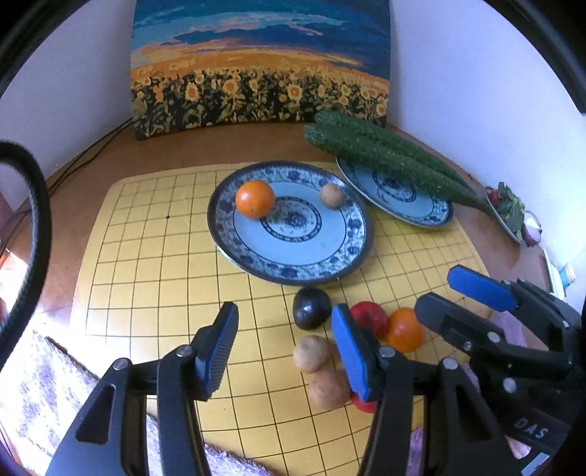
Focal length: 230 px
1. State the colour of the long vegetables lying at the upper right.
The long vegetables are dark green.
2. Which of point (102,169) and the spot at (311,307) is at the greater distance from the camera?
point (102,169)
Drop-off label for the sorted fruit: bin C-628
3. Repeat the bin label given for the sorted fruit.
The sorted fruit goes in bin C-628.
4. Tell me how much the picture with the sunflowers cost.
Can't tell from the photo.
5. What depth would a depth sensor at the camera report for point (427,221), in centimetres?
22.0
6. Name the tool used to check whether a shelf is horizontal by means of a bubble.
A spirit level
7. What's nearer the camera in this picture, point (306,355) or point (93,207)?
point (306,355)
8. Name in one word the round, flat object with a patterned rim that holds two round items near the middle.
Plate
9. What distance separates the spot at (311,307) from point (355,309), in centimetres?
3.0
